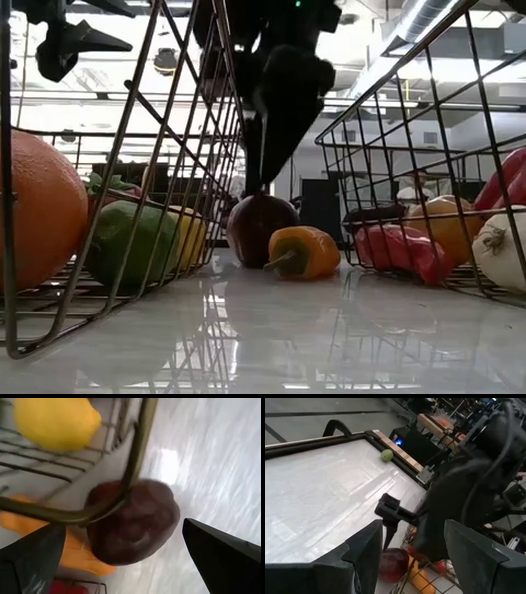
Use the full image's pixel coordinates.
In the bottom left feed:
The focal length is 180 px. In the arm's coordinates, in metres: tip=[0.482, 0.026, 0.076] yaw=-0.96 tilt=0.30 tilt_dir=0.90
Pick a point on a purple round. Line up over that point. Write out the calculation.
Purple round: pixel (133, 520)
Spot straight below the gripper: (124, 523)
Gap right in the picture: about 0.005 m
Gap up in the picture: about 0.002 m
Picture right, in the arm's axes = (cos(yaw), sin(yaw)) = (cos(-0.96), sin(-0.96)) = (0.574, -0.819)
Picture up, in the arm's axes = (-sin(yaw), cos(yaw)) = (0.819, 0.574)
Move = gap right * picture right + gap up * picture up = 0.005 * (0.574, -0.819) + 0.002 * (0.819, 0.574) = (0.005, -0.003) m
Target = tip + move = (0.482, 0.026) + (0.005, -0.003) = (0.487, 0.023) m
Length of the move = sqrt(0.005^2 + (-0.003)^2) = 0.006 m
Already lined up (within 0.02 m)? 0.006 < 0.02, so yes
